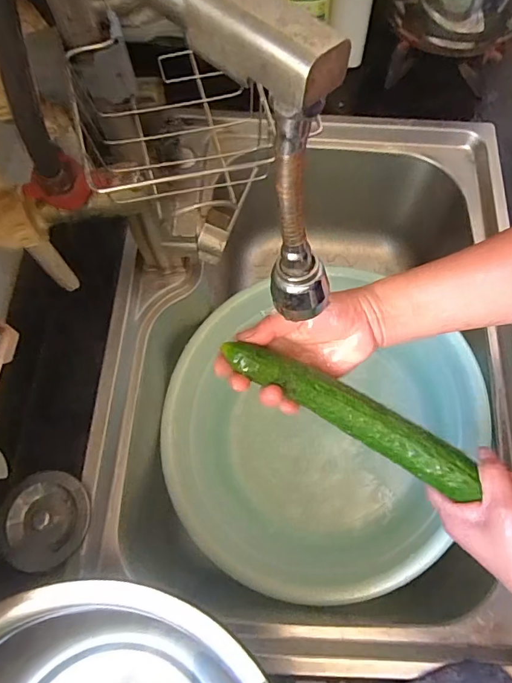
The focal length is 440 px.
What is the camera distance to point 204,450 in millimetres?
574

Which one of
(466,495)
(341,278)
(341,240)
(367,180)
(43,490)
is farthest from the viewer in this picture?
(341,240)

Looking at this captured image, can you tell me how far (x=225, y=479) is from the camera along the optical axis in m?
0.57

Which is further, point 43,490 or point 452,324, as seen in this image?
point 43,490

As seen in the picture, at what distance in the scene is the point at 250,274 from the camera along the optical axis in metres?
0.74

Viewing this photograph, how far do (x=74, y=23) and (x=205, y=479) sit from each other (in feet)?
1.51

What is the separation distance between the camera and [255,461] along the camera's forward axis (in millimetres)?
589

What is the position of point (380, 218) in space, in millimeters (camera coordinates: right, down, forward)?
(194, -189, 680)

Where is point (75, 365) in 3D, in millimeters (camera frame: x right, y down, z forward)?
(-196, 27, 502)

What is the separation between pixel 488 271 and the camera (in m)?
0.33

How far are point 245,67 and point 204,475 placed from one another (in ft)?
1.56

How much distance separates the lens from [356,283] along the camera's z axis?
0.57 m

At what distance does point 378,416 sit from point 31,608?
0.28 metres

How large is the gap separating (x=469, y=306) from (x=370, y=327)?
0.08 metres

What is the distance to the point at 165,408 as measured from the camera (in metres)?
0.56

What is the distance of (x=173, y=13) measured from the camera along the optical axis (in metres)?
0.19

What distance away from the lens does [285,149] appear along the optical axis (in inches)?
8.04

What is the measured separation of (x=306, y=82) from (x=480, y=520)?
315 millimetres

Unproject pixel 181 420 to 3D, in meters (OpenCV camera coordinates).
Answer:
(-0.093, 0.101, 0.570)

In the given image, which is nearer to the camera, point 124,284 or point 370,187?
point 124,284

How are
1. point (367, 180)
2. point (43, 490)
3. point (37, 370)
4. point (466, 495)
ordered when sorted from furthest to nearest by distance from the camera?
point (367, 180) → point (37, 370) → point (43, 490) → point (466, 495)

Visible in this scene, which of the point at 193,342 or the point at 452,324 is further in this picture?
the point at 193,342

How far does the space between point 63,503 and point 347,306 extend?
1.029ft
